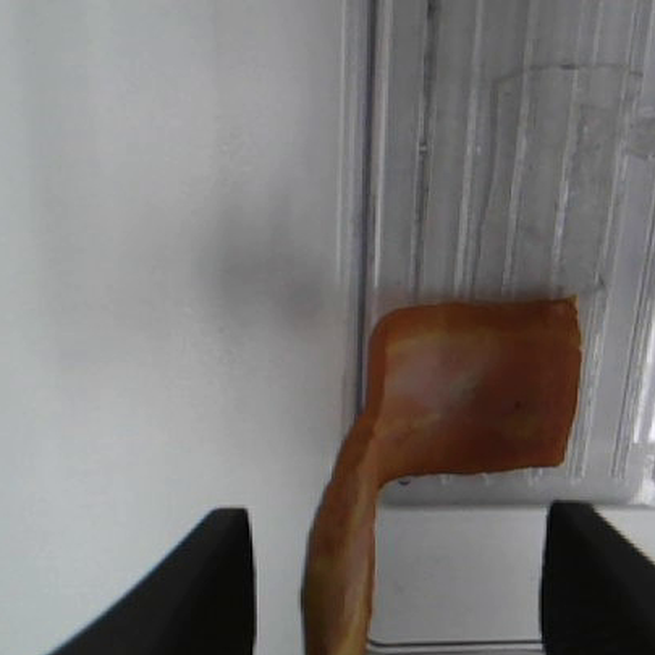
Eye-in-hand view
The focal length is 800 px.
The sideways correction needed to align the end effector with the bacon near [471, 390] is 19 mm right.
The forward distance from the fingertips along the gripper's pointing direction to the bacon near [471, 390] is 70 mm.
